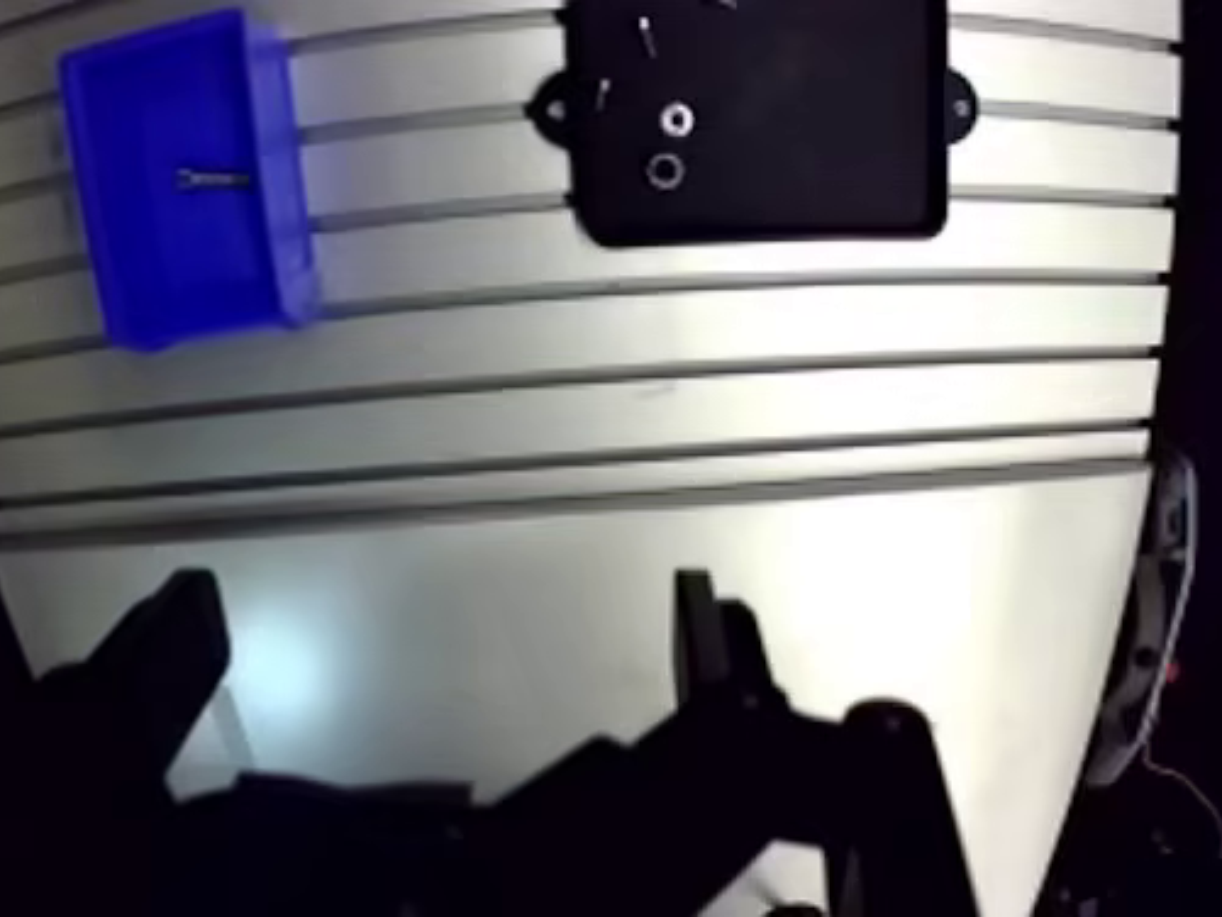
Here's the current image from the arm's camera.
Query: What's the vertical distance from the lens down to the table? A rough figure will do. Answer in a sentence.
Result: The camera is at 0.51 metres.
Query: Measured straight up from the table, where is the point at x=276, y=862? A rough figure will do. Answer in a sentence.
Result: It's 0.44 metres up.
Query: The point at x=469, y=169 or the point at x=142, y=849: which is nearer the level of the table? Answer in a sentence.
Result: It's the point at x=469, y=169.
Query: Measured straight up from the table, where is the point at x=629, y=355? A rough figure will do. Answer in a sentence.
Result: Its height is 0.00 metres.
